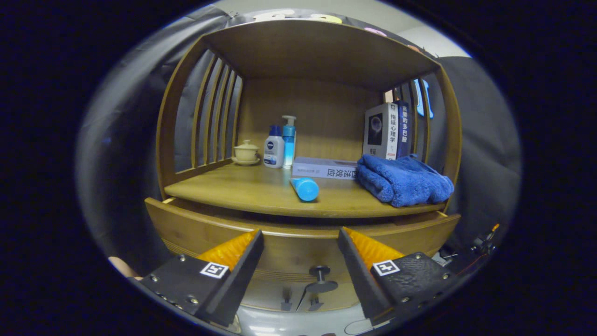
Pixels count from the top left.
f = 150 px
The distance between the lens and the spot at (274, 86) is 472mm.
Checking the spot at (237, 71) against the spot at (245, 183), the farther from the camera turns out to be the spot at (237, 71).
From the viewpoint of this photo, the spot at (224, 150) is 421mm away.
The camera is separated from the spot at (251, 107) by 490mm.
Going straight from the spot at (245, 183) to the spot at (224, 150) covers 219mm.
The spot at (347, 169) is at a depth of 373mm.
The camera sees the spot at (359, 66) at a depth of 309mm.
